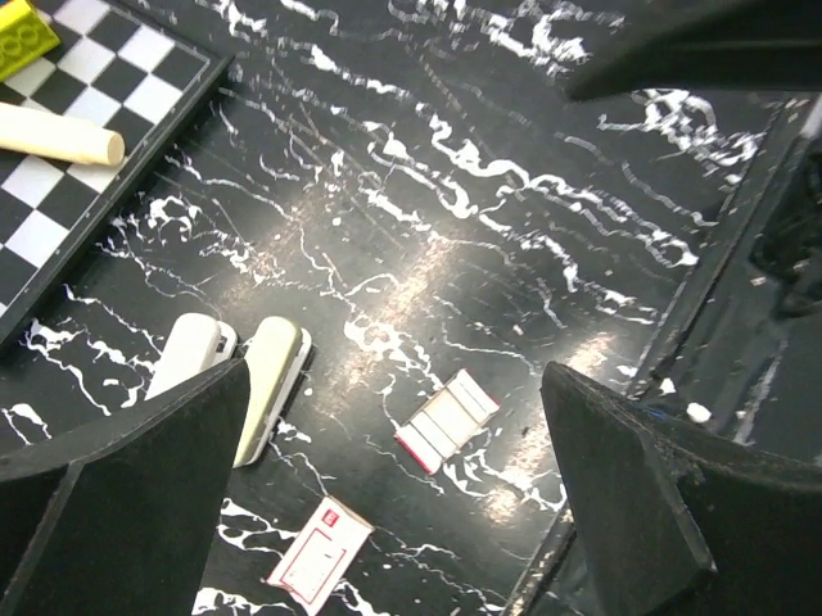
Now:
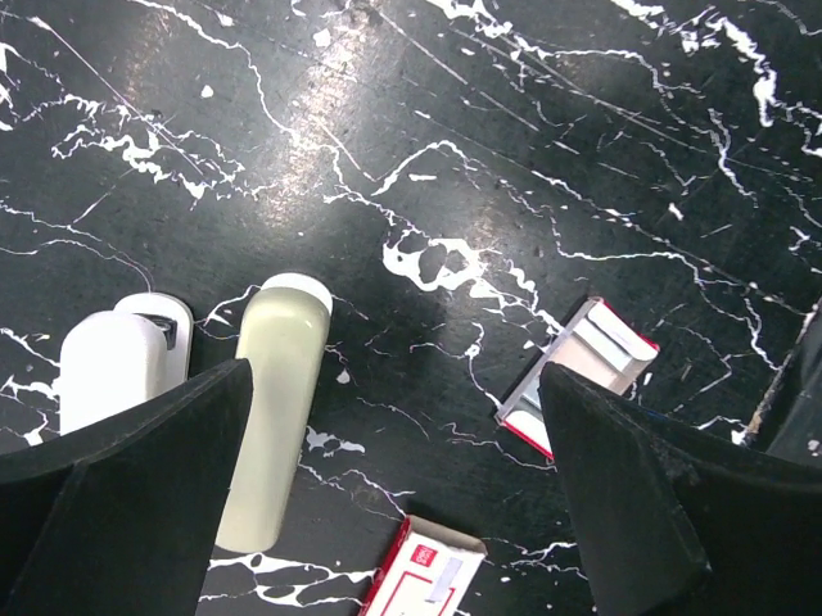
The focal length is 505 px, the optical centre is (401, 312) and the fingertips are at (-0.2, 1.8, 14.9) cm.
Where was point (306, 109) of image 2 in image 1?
[322, 250]
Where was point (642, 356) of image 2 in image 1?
[492, 411]
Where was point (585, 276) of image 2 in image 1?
[460, 358]
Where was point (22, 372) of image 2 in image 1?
[142, 354]
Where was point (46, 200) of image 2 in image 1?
[188, 273]
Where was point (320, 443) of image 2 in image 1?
[285, 430]
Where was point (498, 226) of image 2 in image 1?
[411, 321]
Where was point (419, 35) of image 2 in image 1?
[383, 226]
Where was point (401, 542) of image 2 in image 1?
[318, 505]
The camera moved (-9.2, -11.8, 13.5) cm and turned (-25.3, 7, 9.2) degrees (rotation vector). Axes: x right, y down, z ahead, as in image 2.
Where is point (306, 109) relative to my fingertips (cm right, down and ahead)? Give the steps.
In image 1: (322, 250)
Lens distortion: small
With the camera's turn undone = (322, 250) rotated by (25.3, -7, -9.2) degrees = (206, 11)
Disparity in x = 206 − 306 = -100 px
Pixels from centre = 206 − 401 = -195 px
Depth = (focal length × move right − pixels from centre × move ahead) / disparity = (505 × (-9.2) − (-195) × 13.5) / (-100) = (-4646 − (-2632.5)) / (-100) = -2013.5 / (-100) = 20.1 cm
Right of the camera = (x − centre x) × depth / focal length = (306 − 401) × 20.1 / 505 = -3.8 cm
Down from the camera = (y − centre y) × depth / focal length = (109 − 312) × 20.1 / 505 = -8.1 cm
Offset = (right, down, depth) − fingertips = (-3.8, -8.1, 20.1) − (-0.2, 1.8, 14.9) = (-3.6, -9.9, 5.2) cm
Between the fingers? no
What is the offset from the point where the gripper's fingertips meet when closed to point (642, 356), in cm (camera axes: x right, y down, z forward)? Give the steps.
In image 1: (492, 411)
Lens distortion: small
With the camera's turn undone = (492, 411) rotated by (25.3, -7, -9.2) degrees = (426, 174)
Disparity in x = 426 − 642 = -216 px
Pixels from centre = 426 − 401 = 25 px
Depth = (focal length × move right − pixels from centre × move ahead) / disparity = (505 × (-9.2) − 25 × 13.5) / (-216) = (-4646 − 337.5) / (-216) = -4983.5 / (-216) = 23.1 cm
Right of the camera = (x − centre x) × depth / focal length = (642 − 401) × 23.1 / 505 = 11.0 cm
Down from the camera = (y − centre y) × depth / focal length = (356 − 312) × 23.1 / 505 = 2.0 cm
Offset = (right, down, depth) − fingertips = (11.0, 2.0, 23.1) − (-0.2, 1.8, 14.9) = (11.2, 0.2, 8.2) cm
Between the fingers? no
